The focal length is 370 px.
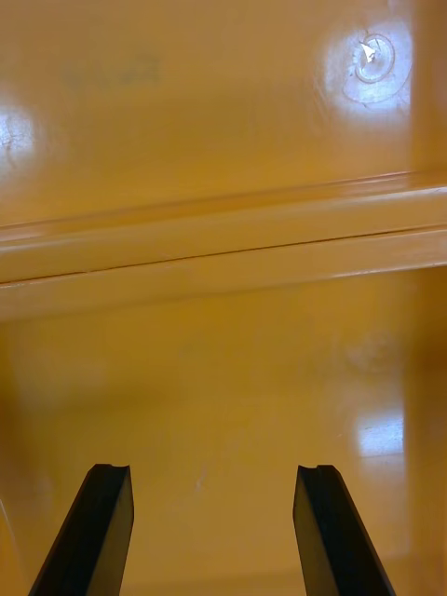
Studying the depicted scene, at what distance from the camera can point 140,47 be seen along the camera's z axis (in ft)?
0.573

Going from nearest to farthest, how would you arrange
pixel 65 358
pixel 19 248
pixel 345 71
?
1. pixel 19 248
2. pixel 345 71
3. pixel 65 358

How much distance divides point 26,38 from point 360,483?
320 millimetres

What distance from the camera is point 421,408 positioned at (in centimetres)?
23.1

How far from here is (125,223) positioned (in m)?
0.142

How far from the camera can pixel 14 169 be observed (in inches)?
7.45

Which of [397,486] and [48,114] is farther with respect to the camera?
[397,486]

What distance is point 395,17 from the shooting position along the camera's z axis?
6.84 inches

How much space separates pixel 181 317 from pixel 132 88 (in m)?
0.121

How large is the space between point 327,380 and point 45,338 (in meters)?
0.170

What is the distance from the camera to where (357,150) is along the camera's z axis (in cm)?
18.9

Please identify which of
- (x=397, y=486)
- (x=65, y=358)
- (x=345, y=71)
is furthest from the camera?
(x=397, y=486)

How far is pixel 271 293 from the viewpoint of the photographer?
209mm

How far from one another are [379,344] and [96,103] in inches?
8.01

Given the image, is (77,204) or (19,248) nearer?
(19,248)

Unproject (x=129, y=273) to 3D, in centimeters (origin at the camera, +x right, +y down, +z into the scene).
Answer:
(-3.2, -0.9, 13.9)

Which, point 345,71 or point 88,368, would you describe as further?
point 88,368

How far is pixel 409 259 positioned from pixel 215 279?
74mm

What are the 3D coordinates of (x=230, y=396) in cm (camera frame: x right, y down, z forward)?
(0.9, 6.1, 22.6)

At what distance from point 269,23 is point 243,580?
35.1cm

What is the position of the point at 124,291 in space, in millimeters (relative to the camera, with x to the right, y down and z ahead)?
(-35, -2, 141)

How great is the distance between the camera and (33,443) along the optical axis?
23.3 centimetres

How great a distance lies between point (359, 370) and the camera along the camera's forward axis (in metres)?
0.223
